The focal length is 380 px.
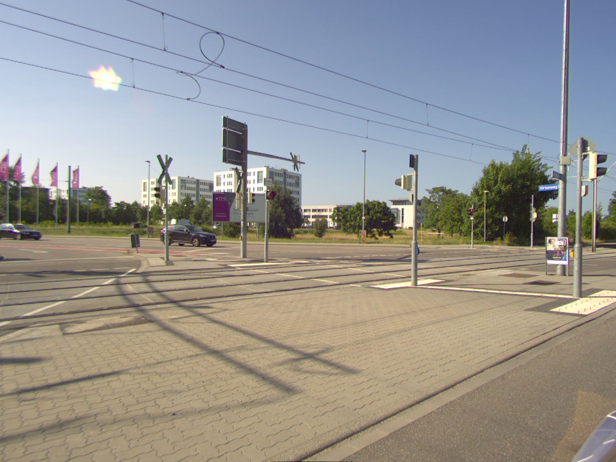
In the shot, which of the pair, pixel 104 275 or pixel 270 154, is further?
pixel 270 154

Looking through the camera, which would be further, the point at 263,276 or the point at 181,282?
the point at 263,276

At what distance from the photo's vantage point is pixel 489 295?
336 inches

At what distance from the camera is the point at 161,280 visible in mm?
10983

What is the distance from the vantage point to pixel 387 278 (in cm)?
1202

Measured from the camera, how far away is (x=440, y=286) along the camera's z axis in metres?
10.0

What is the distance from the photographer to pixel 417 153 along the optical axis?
10.4 m

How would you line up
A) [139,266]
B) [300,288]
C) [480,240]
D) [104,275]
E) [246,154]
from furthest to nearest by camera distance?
1. [480,240]
2. [246,154]
3. [139,266]
4. [104,275]
5. [300,288]

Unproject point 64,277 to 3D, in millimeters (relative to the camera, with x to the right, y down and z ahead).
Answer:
(-7150, 1310, 11311)

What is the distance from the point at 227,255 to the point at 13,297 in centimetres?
1179

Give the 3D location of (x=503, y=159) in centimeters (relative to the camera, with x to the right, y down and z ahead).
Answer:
(2086, -730, 4053)

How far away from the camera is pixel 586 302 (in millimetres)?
7728

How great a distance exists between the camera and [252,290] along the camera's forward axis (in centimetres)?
949

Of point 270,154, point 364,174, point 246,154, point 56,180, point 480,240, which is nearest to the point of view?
point 246,154

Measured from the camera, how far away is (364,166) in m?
36.4

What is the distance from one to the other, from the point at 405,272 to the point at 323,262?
430 centimetres

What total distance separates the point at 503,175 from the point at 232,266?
34455mm

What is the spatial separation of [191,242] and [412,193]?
2090cm

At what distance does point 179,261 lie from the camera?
643 inches

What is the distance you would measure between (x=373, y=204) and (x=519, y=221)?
1913 cm

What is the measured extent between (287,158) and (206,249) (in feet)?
24.8

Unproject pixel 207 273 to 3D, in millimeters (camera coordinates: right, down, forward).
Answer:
(-3339, 1352, 12762)

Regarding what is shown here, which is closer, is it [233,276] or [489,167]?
[233,276]
